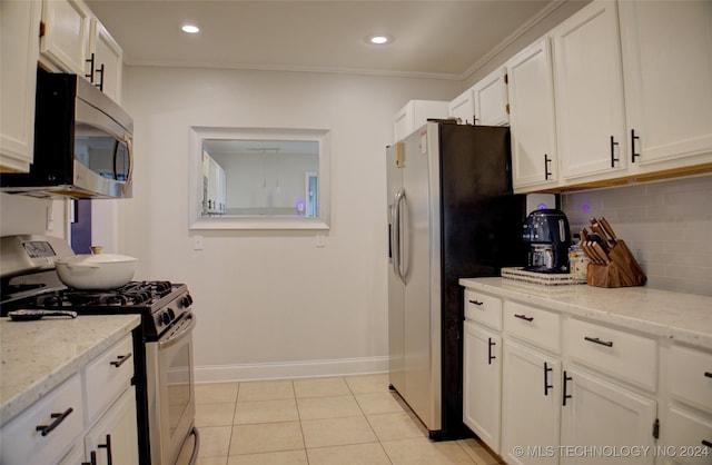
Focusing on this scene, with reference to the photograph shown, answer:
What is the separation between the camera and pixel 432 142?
2.37m

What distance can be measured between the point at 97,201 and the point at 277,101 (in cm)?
158

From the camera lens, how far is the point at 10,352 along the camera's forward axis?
1.11 meters

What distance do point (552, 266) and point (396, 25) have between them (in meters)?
1.85

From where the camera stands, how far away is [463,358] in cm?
238

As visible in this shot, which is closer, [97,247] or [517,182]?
[97,247]

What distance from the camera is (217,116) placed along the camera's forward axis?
3438 millimetres

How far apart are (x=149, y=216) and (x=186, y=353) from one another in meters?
1.63

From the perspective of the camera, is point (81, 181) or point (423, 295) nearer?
point (81, 181)

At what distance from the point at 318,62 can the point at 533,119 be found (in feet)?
6.18

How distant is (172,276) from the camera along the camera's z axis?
11.0 ft

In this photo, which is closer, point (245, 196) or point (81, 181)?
point (81, 181)

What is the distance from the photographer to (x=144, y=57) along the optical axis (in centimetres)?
327

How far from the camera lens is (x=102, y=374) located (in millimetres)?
1262

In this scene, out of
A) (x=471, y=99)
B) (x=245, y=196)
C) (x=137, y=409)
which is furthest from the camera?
(x=245, y=196)

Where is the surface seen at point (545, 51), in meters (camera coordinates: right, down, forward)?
(0.97, -0.92, 2.14)

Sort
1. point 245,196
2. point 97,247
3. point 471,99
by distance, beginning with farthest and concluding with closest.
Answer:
point 245,196 > point 471,99 > point 97,247

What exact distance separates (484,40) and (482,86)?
21.2 inches

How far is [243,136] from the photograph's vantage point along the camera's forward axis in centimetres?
349

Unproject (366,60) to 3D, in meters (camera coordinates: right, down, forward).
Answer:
(0.09, -1.39, 3.40)

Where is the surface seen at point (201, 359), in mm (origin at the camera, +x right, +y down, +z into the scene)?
(-1240, 1025, 3379)

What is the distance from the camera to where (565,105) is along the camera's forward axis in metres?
2.04

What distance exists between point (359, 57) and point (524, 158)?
1.66 metres
